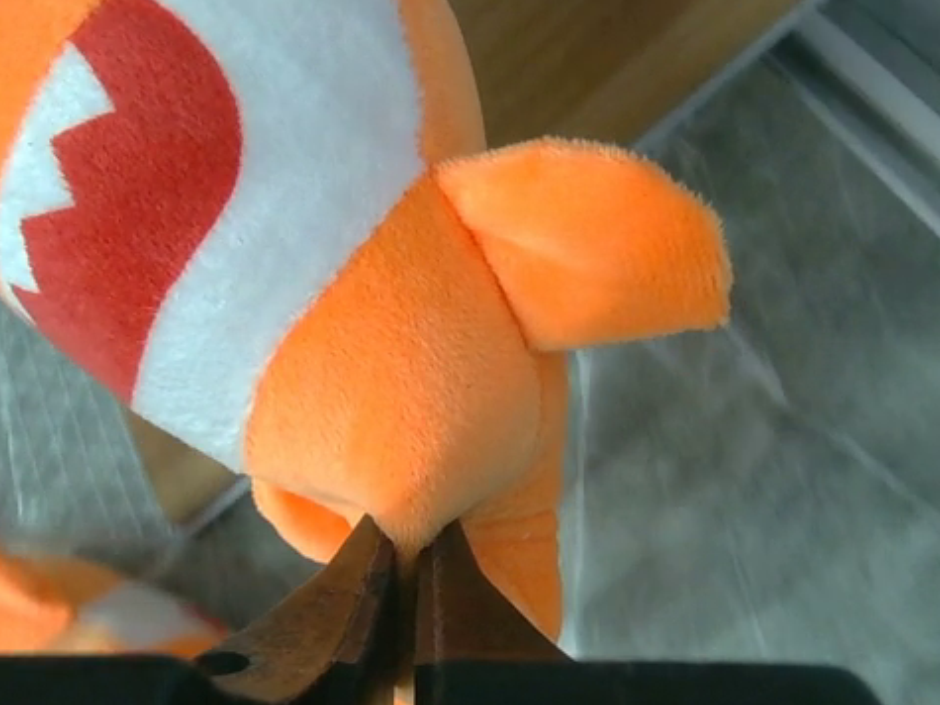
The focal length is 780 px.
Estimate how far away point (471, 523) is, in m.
0.140
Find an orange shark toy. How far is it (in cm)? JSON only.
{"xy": [216, 165], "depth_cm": 11.0}
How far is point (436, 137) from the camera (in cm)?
12.0
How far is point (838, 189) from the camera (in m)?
0.223
